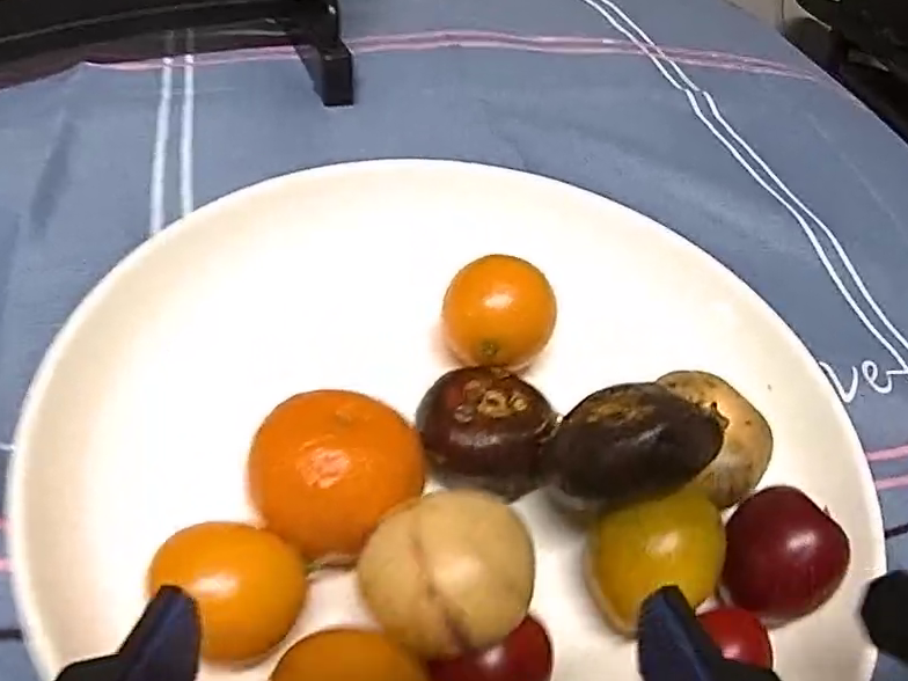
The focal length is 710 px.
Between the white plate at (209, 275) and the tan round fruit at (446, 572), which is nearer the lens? tan round fruit
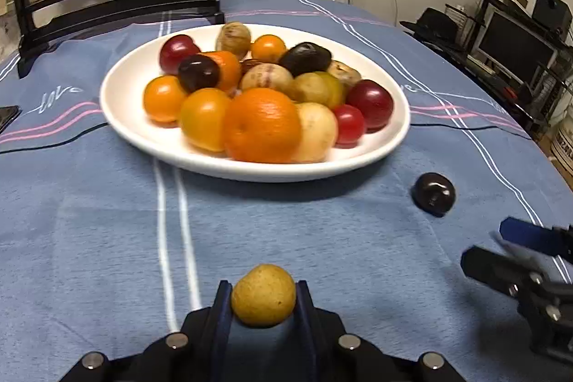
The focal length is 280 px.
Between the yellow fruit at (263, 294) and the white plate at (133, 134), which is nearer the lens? yellow fruit
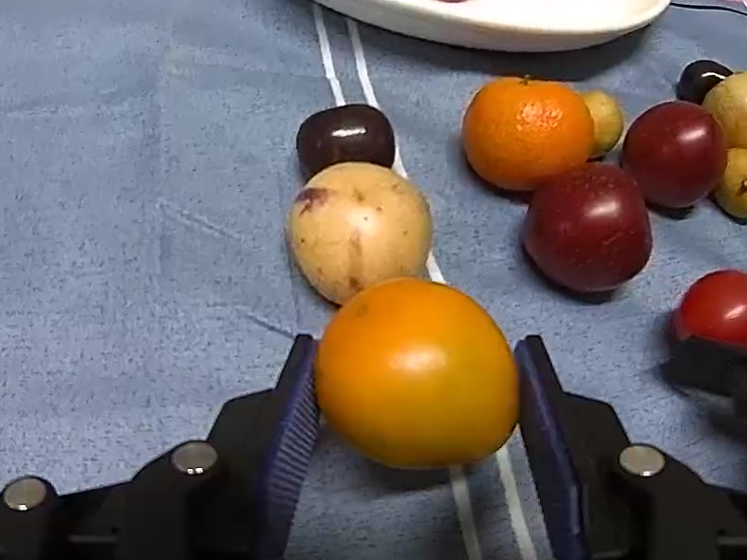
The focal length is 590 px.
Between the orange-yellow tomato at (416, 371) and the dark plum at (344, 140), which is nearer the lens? orange-yellow tomato
